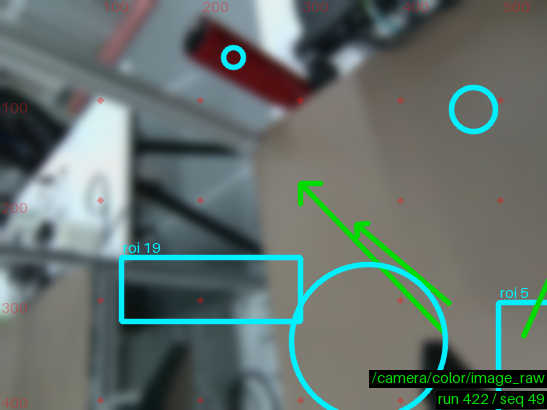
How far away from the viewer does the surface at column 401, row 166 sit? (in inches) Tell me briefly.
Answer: I'd estimate 19.6 inches.
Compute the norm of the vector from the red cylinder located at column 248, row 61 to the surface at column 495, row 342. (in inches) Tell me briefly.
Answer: Close to 19.4 inches.
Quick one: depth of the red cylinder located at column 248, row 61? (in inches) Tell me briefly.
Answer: The depth is 24.0 inches.
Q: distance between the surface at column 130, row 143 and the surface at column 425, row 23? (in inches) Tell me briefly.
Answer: About 34.5 inches apart.
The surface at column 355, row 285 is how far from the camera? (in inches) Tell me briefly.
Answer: Around 20.7 inches.
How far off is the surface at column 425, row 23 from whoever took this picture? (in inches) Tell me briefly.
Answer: Roughly 20.0 inches.
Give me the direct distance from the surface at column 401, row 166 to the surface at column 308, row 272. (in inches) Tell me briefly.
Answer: approx 8.0 inches
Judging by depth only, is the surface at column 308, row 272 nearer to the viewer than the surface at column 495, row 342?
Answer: no
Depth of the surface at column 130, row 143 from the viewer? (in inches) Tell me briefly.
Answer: Roughly 44.9 inches from the viewpoint.
